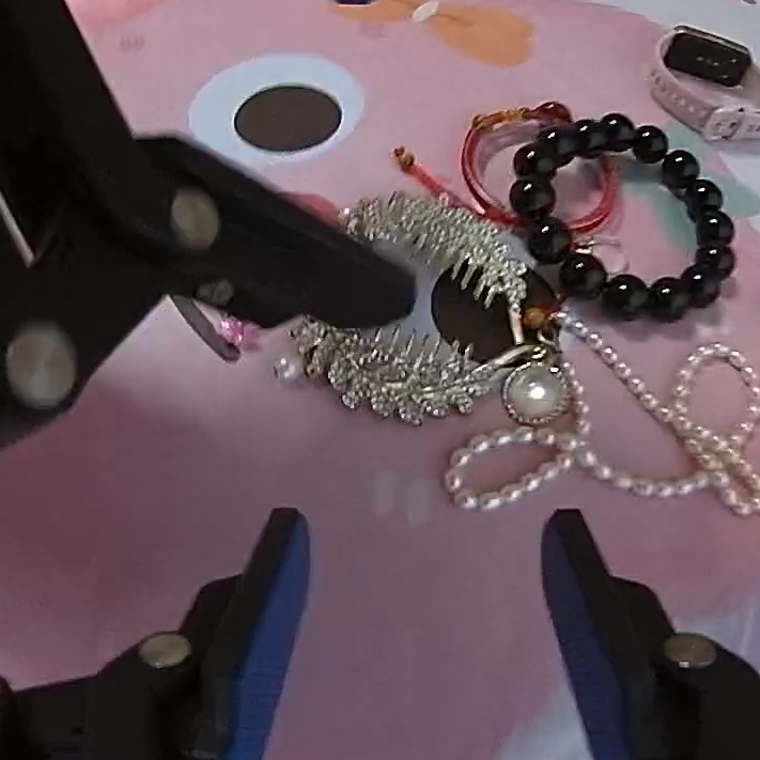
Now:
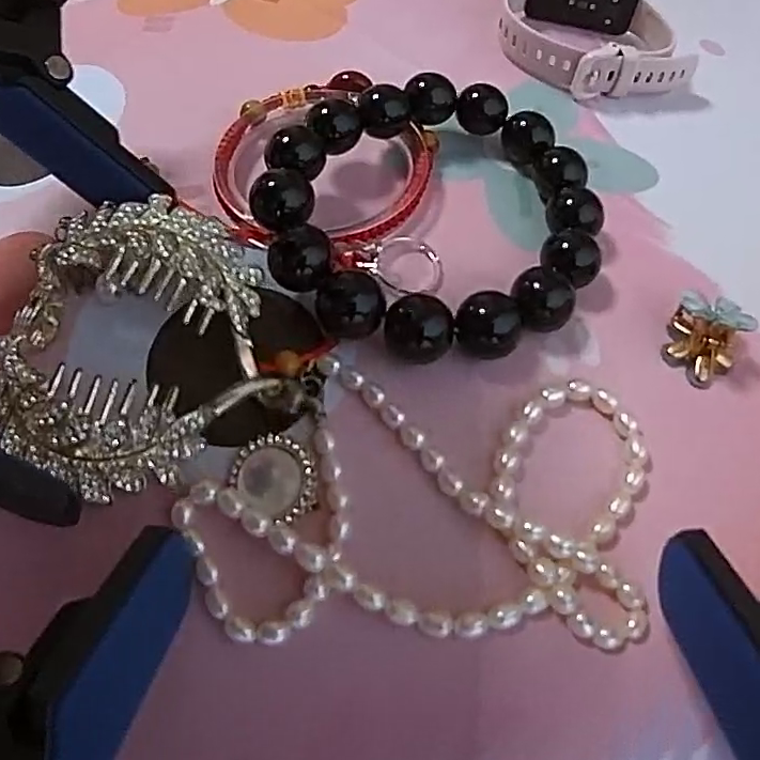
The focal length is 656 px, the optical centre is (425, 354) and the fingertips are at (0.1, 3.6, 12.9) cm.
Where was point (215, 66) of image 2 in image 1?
[430, 77]
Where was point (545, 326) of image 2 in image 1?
[700, 304]
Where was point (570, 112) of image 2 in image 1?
[702, 150]
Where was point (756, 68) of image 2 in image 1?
out of view
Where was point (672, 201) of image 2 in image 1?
out of view
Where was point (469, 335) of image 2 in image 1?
[655, 305]
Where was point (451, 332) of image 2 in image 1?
[647, 303]
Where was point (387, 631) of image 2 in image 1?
[609, 493]
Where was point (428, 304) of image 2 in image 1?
[634, 282]
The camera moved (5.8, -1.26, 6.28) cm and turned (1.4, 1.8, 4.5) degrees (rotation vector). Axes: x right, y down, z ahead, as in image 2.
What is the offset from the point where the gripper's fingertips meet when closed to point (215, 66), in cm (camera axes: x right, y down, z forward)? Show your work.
In image 1: (430, 77)
Lens distortion: too large to triangulate
Depth: about 19.7 cm
Right of the camera: about -7.1 cm
Down from the camera: about -9.7 cm
From the fingertips = (right, down, depth) - fingertips = (-7.1, -9.7, 19.7) - (0.1, 3.6, 12.9) = (-7.2, -13.3, 6.8) cm
Between the fingers? no
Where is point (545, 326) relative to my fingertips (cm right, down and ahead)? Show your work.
In image 1: (700, 304)
Lens distortion: too large to triangulate
Depth: about 14.7 cm
Right of the camera = (x - centre x) * depth / focal length = (545 - 425) * 14.7 / 656 = 2.7 cm
Down from the camera = (y - centre y) * depth / focal length = (326 - 354) * 14.7 / 656 = -0.6 cm
From the fingertips = (right, down, depth) - fingertips = (2.7, -0.6, 14.7) - (0.1, 3.6, 12.9) = (2.6, -4.2, 1.8) cm
Between the fingers? no
